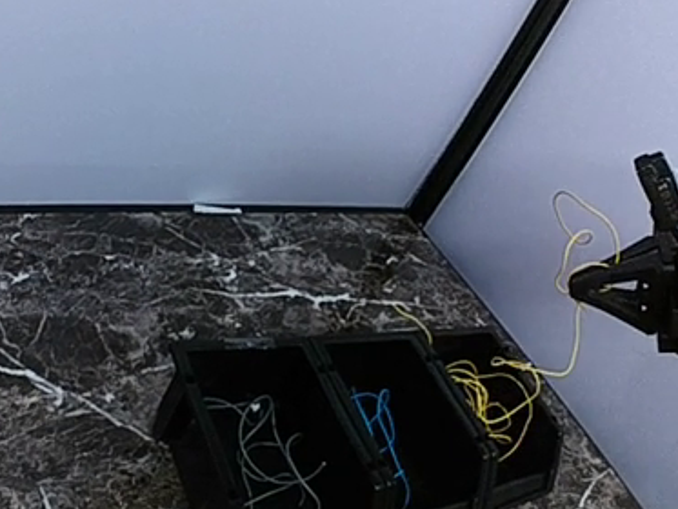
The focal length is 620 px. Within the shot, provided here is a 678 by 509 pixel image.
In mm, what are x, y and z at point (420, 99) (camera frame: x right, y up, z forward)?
(113, 210, 829)

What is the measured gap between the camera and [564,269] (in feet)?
2.743

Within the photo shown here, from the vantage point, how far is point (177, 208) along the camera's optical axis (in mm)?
713

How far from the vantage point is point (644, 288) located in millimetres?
452

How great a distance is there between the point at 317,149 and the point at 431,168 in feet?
0.793

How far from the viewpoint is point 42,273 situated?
0.513 meters

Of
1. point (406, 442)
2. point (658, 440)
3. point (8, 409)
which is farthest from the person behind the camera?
point (658, 440)

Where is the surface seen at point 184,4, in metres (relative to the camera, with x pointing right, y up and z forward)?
(-0.140, 0.235, 0.540)

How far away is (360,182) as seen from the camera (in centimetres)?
88.8

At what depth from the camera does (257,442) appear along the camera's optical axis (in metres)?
0.481

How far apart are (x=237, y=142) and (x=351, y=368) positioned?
1.013ft

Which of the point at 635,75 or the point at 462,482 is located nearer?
the point at 462,482

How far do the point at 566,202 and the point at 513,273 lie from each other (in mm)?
134

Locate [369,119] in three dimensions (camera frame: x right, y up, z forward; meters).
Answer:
(0.042, 0.176, 0.802)

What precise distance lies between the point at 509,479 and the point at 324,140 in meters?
0.460

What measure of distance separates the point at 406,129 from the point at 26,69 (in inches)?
20.55

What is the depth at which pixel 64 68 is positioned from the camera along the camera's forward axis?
1.688 ft

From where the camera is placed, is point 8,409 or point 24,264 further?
point 24,264

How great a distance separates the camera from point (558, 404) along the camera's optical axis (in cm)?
75.3

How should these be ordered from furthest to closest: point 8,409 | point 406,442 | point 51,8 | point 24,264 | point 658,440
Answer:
point 658,440 → point 406,442 → point 24,264 → point 51,8 → point 8,409

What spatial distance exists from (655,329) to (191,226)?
47.6 centimetres

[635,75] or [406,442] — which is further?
[635,75]

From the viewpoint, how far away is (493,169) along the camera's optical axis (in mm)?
921
